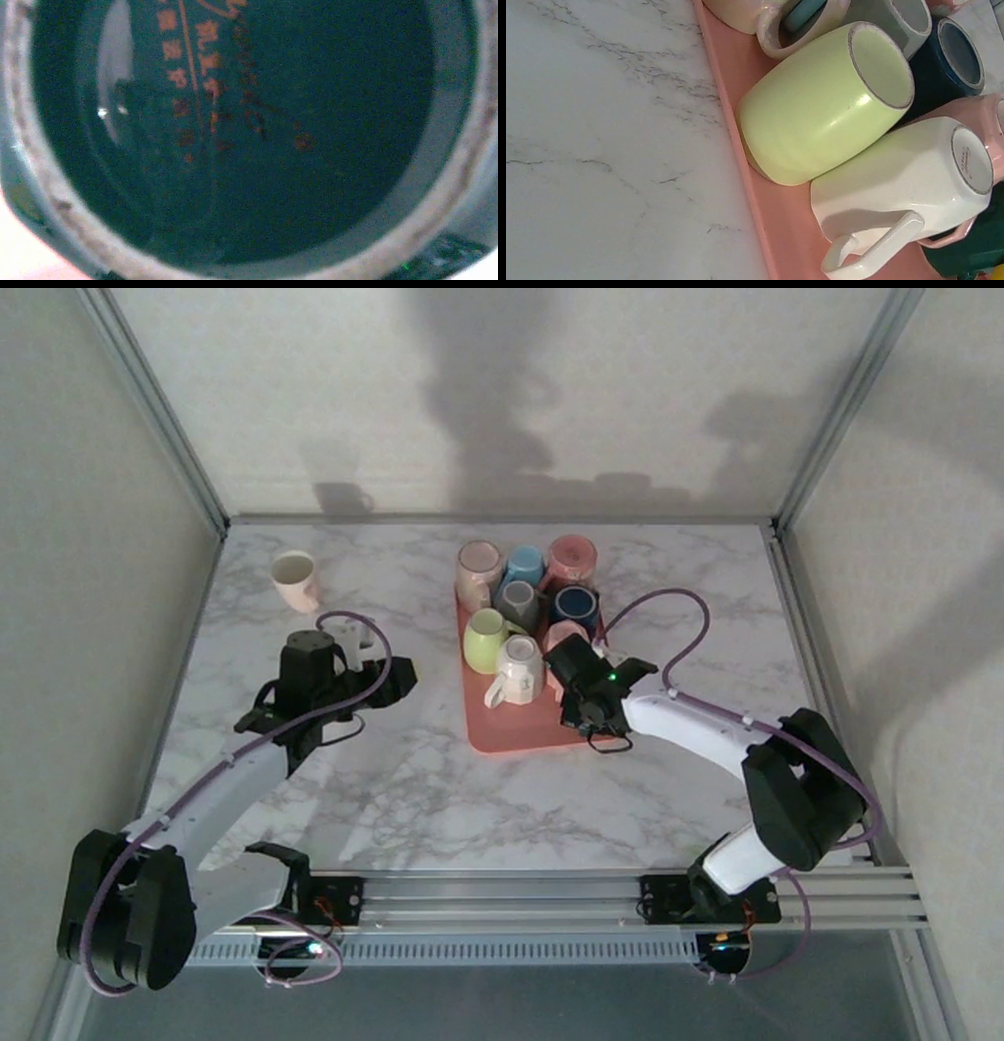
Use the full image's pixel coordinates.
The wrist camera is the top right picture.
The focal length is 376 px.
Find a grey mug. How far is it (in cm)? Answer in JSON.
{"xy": [896, 10], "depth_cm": 24.6}
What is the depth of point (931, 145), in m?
0.220
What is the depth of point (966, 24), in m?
0.599
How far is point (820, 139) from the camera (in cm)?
22.7
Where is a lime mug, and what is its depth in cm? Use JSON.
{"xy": [819, 110], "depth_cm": 21.5}
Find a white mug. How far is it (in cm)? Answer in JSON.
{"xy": [900, 191], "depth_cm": 23.1}
